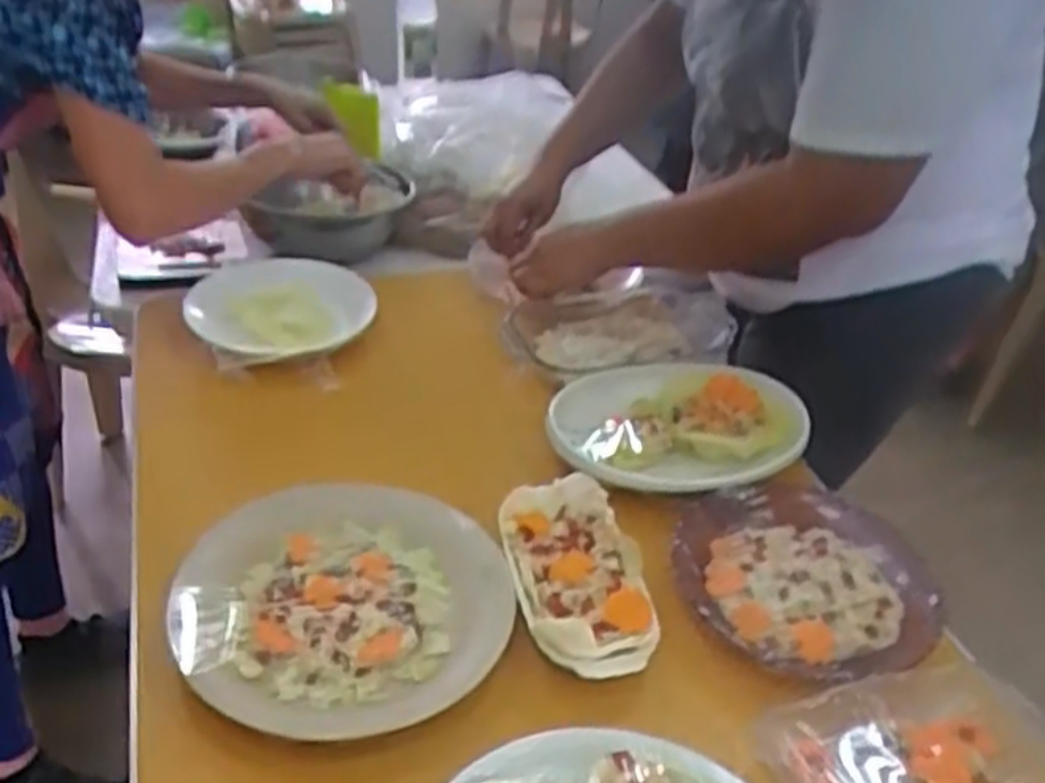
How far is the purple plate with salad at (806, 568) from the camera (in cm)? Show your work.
Edges: (681, 508), (937, 644)
Real size: about 22.9 cm
Size in pixels = sqrt((937 - 681)^2 + (644 - 508)^2) = 290 px
Focal length: about 970 px
Distance from the camera = focal length * real size / size in pixels = 970 * 22.9 / 290 = 76.6 cm
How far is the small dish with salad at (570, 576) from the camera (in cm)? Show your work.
Edges: (554, 479), (611, 678)
Real size: about 16.0 cm
Size in pixels = sqrt((611 - 554)^2 + (678 - 479)^2) = 207 px
Distance from the camera = focal length * real size / size in pixels = 970 * 16.0 / 207 = 75.0 cm
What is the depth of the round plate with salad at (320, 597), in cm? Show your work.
Edges: (165, 610), (517, 610)
Real size: about 26.2 cm
Size in pixels = 517 - 165 = 352 px
Distance from the camera = focal length * real size / size in pixels = 970 * 26.2 / 352 = 72.2 cm
